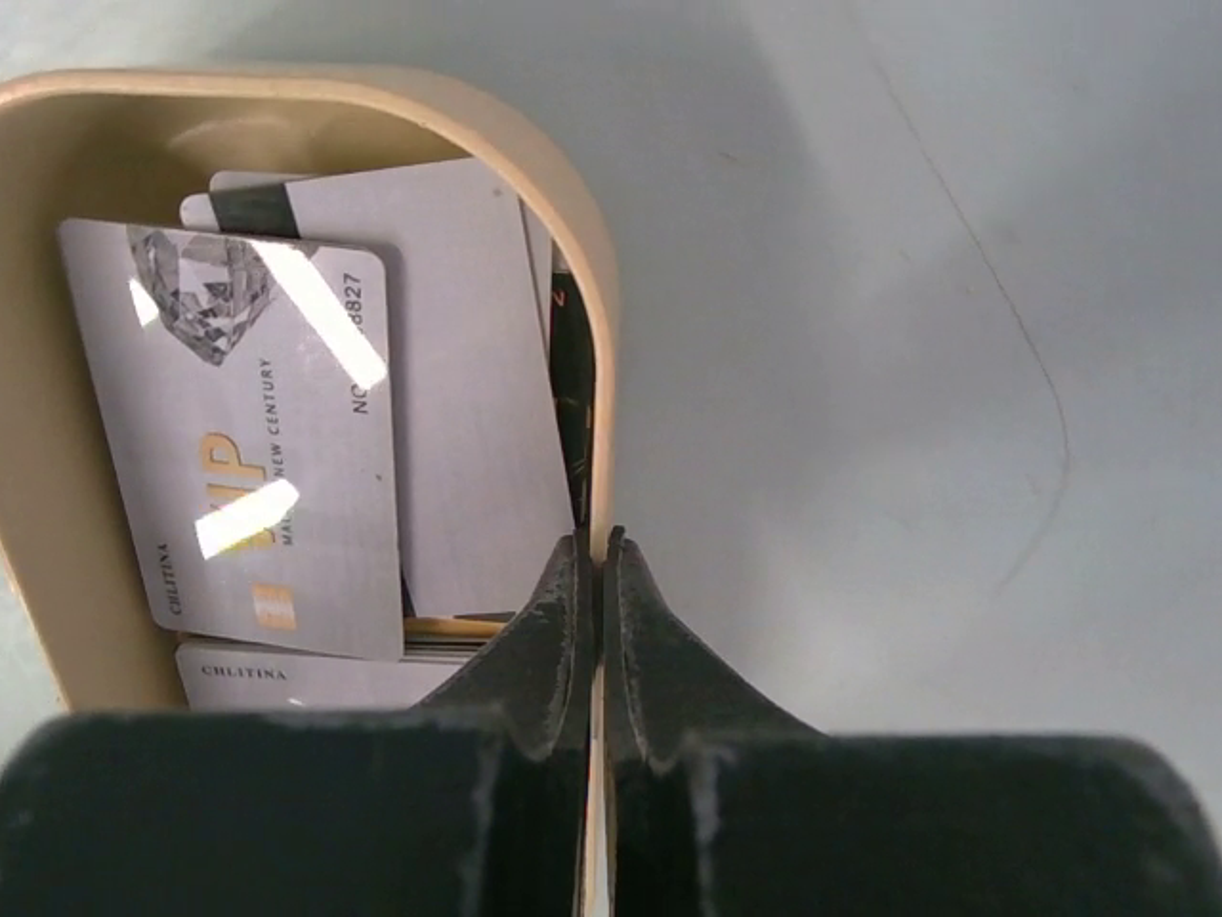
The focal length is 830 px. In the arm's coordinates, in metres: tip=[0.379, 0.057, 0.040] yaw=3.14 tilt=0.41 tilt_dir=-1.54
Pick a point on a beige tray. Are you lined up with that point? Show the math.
Beige tray: pixel (96, 142)
Spot straight below the gripper: (600, 476)
Error right in the picture ≈ -0.079 m
Error up in the picture ≈ 0.069 m
Picture right, in the arm's axes = (cos(yaw), sin(yaw)) = (cos(3.14), sin(3.14)) = (-1.000, 0.002)
Picture up, in the arm's axes = (-sin(yaw), cos(yaw)) = (-0.002, -1.000)
Move = error right × picture right + error up × picture up = -0.079 × (-1.000, 0.002) + 0.069 × (-0.002, -1.000) = (0.079, -0.069) m
New position = tip + move = (0.379, 0.057) + (0.079, -0.069) = (0.458, -0.012) m
Distance to move = √(0.079² + (-0.069)²) = 0.105 m
Lined up (within 0.02 m)? 0.105 ≥ 0.02, so no
